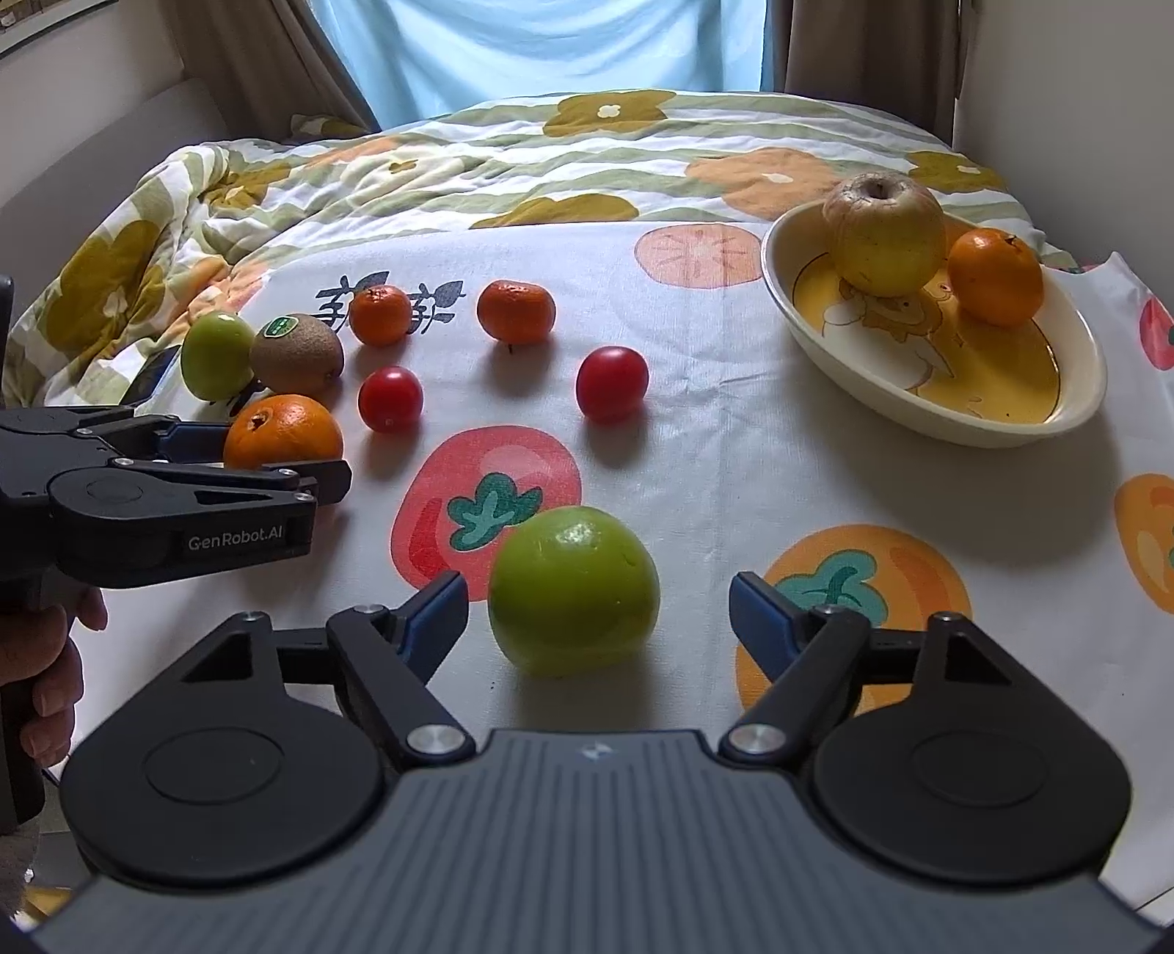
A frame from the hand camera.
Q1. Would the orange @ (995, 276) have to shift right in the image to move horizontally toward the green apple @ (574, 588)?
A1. No

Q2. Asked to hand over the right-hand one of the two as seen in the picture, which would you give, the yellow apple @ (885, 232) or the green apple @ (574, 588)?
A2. The yellow apple

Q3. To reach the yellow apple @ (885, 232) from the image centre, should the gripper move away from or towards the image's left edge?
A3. Away from

